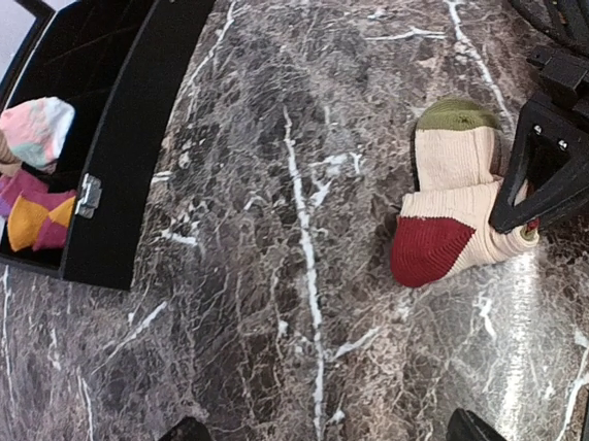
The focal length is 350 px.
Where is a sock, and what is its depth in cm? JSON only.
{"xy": [446, 236], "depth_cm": 18.8}
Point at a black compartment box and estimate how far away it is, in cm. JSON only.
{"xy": [113, 57], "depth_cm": 28.9}
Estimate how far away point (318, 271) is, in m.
0.241
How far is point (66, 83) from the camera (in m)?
0.302
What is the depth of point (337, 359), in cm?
22.5
